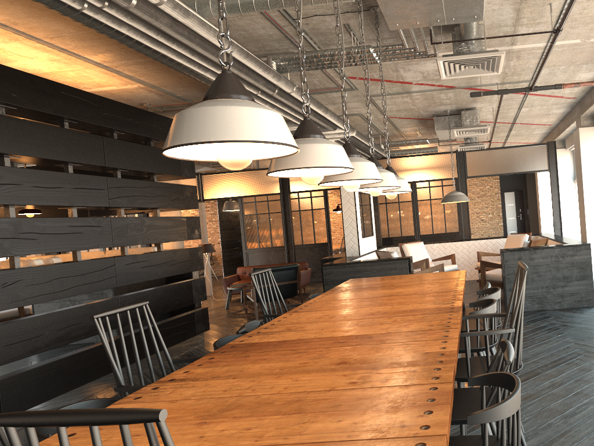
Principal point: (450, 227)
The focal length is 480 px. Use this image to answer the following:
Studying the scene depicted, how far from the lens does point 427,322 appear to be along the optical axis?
2.49 meters

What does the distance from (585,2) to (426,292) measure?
2.91 metres

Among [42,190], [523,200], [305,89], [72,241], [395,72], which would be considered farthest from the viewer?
[523,200]

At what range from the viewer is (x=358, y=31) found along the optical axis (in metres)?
4.46

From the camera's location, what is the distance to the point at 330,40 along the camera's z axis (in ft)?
15.2

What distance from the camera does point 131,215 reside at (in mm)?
10832

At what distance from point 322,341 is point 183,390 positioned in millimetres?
665

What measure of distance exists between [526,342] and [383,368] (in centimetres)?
329

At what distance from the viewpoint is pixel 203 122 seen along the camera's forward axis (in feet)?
4.01

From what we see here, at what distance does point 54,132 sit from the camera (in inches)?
160

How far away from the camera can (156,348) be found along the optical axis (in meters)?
2.40

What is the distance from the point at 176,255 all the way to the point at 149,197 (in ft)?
2.46

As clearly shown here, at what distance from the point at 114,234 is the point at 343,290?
2490mm

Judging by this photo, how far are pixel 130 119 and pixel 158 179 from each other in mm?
1107

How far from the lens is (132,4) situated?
9.27 ft

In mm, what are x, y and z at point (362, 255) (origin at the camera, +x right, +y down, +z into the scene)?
(-1402, 440, 7768)

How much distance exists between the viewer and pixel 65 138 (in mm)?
4170

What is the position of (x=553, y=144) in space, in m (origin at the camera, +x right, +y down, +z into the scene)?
(2.23, -1.79, 10.40)

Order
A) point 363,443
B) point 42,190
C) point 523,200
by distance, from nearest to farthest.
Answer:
point 363,443 < point 42,190 < point 523,200

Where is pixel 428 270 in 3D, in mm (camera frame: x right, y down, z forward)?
(-315, 629, 7063)

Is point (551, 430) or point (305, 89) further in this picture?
point (305, 89)

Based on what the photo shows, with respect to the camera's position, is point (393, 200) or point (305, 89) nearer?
point (305, 89)
